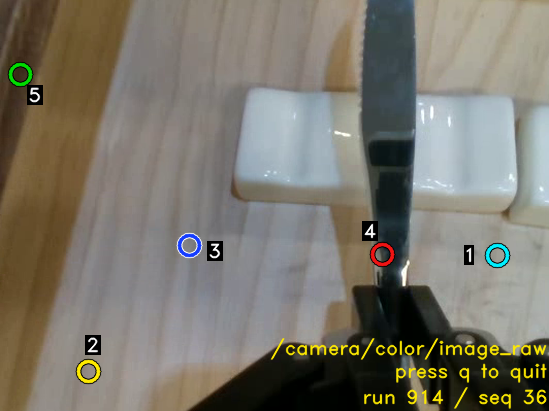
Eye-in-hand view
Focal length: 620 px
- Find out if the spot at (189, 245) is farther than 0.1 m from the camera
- Yep
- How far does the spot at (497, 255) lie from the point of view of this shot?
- 0.242 m
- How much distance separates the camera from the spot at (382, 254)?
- 0.177 m
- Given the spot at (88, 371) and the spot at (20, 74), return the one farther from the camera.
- The spot at (88, 371)
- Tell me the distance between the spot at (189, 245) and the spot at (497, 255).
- 0.122 m
